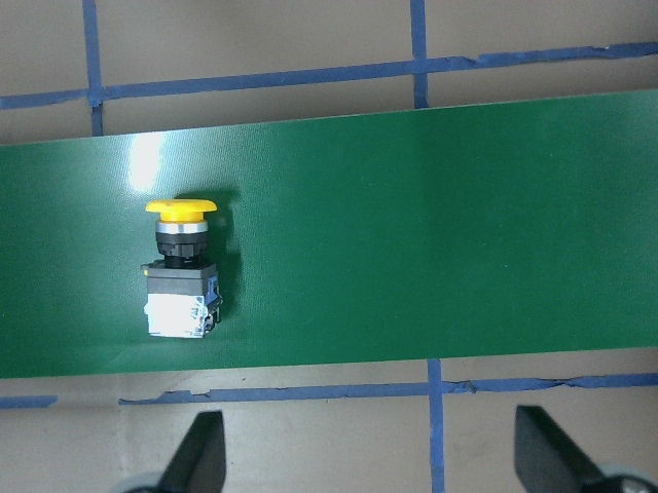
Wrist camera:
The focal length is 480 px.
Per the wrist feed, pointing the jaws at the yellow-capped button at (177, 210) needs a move up.
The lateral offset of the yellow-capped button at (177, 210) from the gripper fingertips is 10.1 cm left.
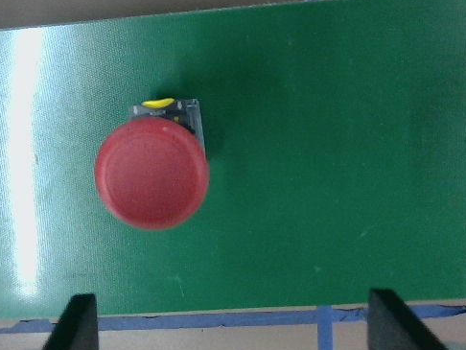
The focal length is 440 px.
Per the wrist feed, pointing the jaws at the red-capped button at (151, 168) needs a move up.
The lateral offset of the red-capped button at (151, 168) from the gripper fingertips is 3.0 cm left.
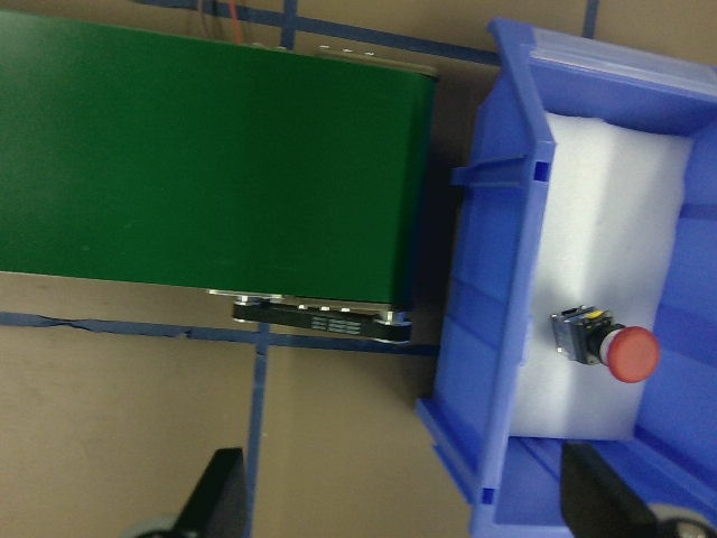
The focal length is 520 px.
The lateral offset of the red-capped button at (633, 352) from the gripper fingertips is 16.6 cm right.
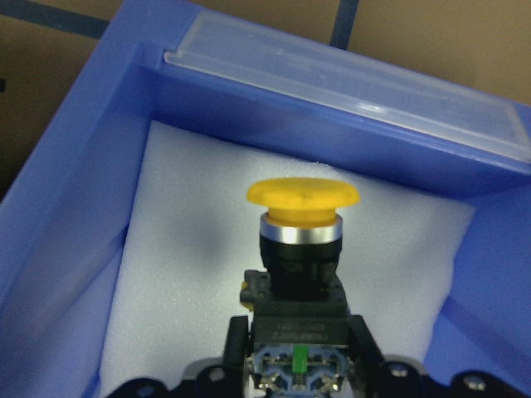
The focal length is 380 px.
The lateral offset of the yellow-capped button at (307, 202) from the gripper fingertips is 0.2 cm right.
